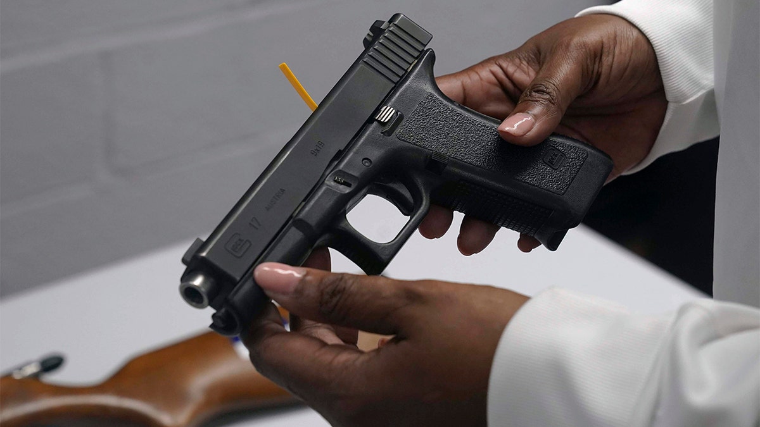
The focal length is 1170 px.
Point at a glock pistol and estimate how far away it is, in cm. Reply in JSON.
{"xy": [390, 166], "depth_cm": 54.6}
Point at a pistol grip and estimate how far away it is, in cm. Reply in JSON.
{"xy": [497, 163], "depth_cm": 55.0}
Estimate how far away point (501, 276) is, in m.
0.738
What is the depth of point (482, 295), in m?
0.453
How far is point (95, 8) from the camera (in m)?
0.824
